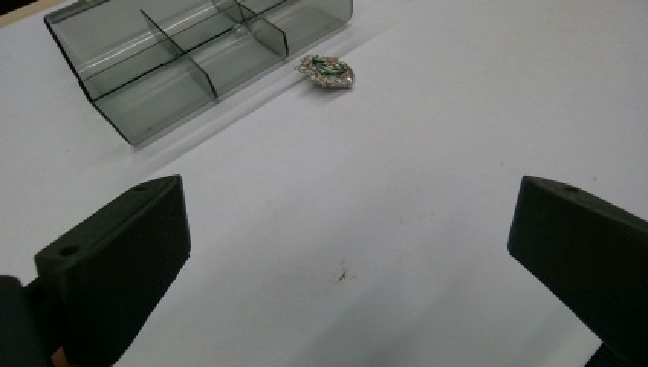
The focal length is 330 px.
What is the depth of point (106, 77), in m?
0.244
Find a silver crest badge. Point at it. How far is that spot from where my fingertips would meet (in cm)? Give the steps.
Where the fingertips would meet: at (352, 205), depth ≈ 11.4 cm
Silver crest badge: at (327, 71), depth ≈ 21.7 cm
Forward = object depth - fingertip depth = 21.7 - 11.4 = 10.3 cm
Right of the fingertips ≈ -0.7 cm
Down from the fingertips ≈ -8.1 cm
Distance = sqrt(forward^2 + right^2 + down^2) = sqrt(10.3^2 + (-0.7)^2 + (-8.1)^2) = 13.1 cm
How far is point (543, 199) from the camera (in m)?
0.081
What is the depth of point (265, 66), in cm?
22.8
